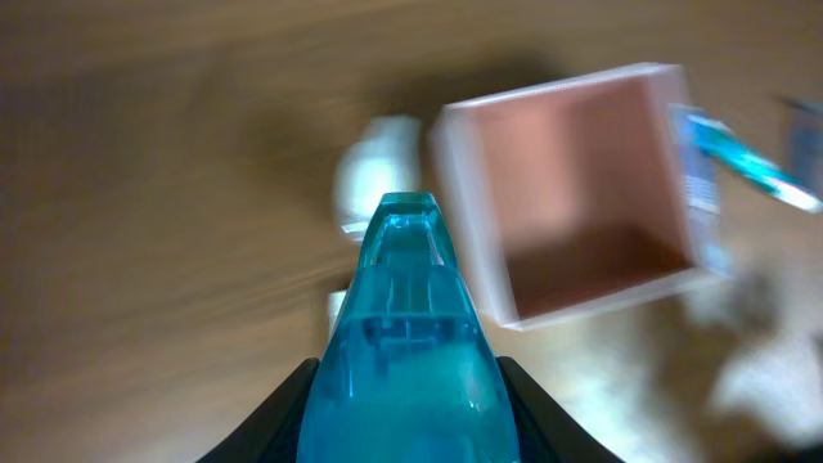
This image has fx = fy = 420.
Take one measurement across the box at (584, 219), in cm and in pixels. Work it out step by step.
Real size ≈ 20.1 cm
Opposite edges: (554, 82), (604, 309)
Size in pixels = sqrt((604 - 554)^2 + (309 - 82)^2) = 232 px
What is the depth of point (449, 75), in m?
0.43
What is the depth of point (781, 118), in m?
0.46
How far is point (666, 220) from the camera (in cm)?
41.3
